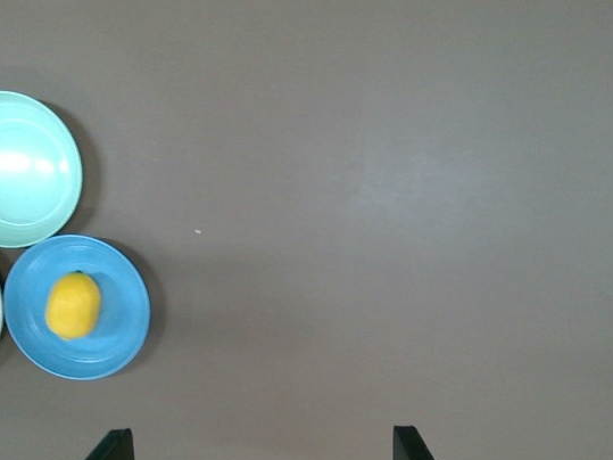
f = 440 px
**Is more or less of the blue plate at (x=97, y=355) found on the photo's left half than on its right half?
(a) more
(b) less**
a

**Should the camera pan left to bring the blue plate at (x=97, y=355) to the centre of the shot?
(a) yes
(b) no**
a

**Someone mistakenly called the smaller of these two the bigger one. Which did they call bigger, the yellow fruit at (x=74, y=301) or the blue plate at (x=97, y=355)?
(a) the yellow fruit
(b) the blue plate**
a

